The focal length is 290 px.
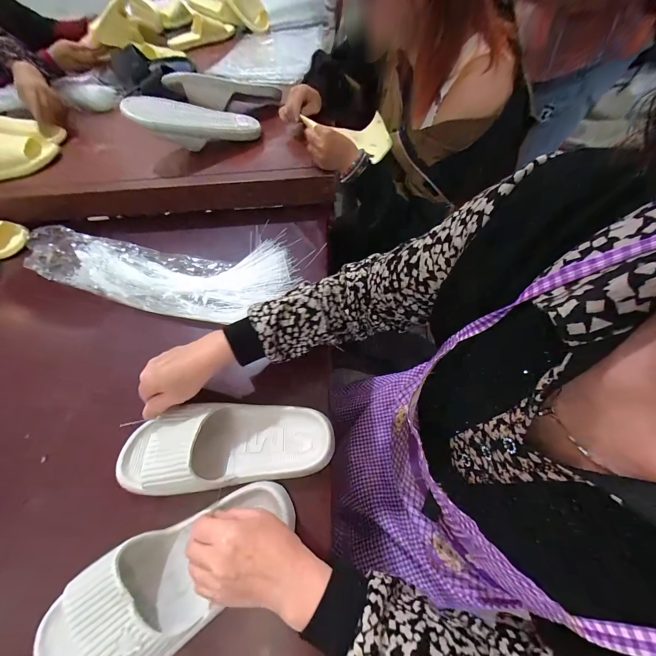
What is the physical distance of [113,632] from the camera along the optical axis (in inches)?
10.54

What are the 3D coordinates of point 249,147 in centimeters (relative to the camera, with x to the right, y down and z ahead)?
(-18.5, -42.4, 67.6)

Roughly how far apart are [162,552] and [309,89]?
858mm

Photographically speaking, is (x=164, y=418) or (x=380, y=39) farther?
(x=380, y=39)

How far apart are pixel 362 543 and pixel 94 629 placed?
14.99 inches

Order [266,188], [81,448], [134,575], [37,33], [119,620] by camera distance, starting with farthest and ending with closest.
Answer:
[37,33] > [266,188] > [81,448] > [134,575] > [119,620]

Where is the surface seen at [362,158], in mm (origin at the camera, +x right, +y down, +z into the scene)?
(69, -339, 576)

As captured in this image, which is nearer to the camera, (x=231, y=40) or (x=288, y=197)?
(x=288, y=197)

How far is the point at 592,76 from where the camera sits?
0.779m

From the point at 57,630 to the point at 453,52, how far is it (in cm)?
109.5

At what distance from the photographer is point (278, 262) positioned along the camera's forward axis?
551mm

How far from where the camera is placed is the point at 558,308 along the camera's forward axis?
15.9 centimetres

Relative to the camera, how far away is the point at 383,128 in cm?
67.9

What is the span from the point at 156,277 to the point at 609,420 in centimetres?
63.2

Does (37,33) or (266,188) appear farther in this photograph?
(37,33)

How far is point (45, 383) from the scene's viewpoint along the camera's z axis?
0.486 m

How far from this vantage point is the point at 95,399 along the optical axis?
47.7 cm

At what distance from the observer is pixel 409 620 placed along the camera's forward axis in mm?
263

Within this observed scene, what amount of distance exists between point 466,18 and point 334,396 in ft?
2.665

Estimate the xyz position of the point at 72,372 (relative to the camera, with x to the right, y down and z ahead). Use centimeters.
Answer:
(-43.7, 7.6, 49.4)

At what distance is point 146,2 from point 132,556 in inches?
68.41

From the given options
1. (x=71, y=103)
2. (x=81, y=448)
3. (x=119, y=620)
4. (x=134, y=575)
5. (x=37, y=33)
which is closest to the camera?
(x=119, y=620)

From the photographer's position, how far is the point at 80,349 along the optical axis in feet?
1.671
